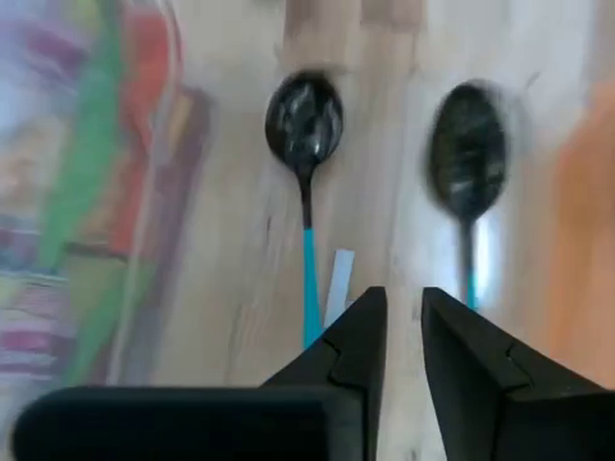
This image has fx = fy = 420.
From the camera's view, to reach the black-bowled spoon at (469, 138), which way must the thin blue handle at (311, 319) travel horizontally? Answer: right
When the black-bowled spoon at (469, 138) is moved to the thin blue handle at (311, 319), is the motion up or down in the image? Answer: down
